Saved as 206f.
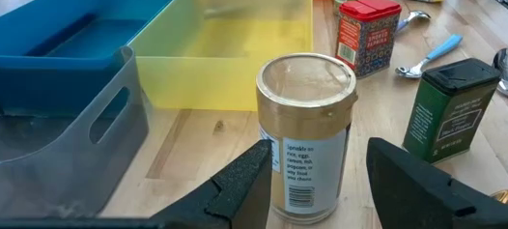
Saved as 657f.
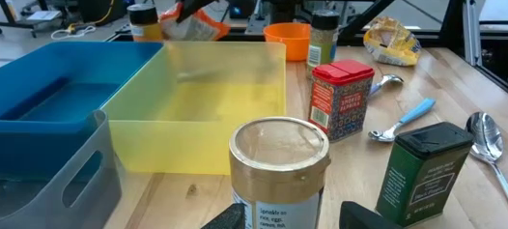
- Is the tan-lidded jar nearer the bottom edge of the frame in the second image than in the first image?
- Yes.
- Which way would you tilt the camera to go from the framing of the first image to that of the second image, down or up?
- Up.
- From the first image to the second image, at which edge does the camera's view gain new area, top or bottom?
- Top.
